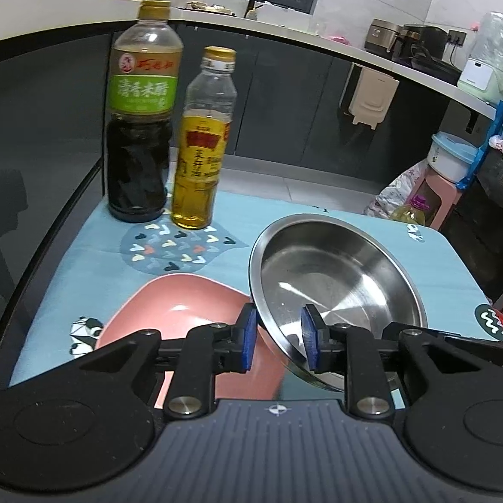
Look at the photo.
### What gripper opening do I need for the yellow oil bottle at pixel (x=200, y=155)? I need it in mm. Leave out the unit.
51

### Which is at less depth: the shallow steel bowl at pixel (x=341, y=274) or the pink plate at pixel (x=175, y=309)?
shallow steel bowl

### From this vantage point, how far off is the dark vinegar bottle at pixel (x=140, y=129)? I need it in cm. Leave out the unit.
29.6

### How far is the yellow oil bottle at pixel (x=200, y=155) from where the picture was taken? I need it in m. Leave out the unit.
0.320

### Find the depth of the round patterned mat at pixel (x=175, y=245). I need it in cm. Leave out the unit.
34.7

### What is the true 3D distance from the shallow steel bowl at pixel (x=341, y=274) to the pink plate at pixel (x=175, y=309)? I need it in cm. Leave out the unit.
14.7

